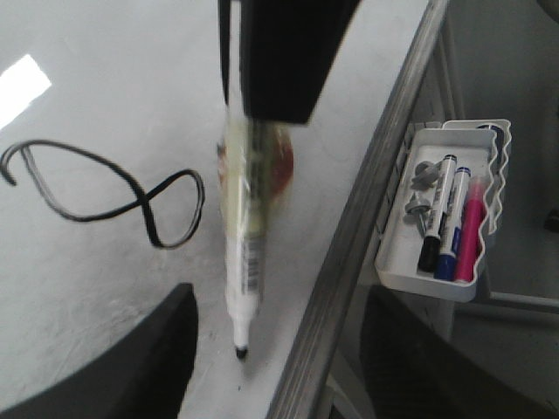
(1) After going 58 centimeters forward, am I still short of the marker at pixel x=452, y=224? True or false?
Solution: False.
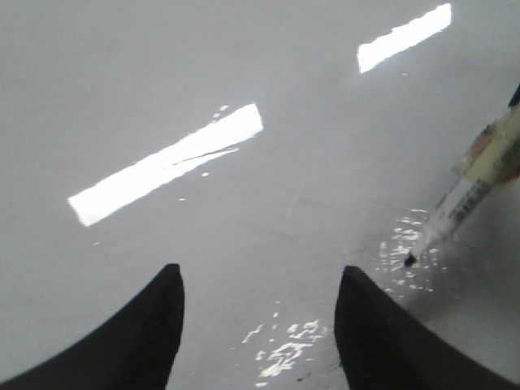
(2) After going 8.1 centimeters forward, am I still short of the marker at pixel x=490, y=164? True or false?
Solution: True.
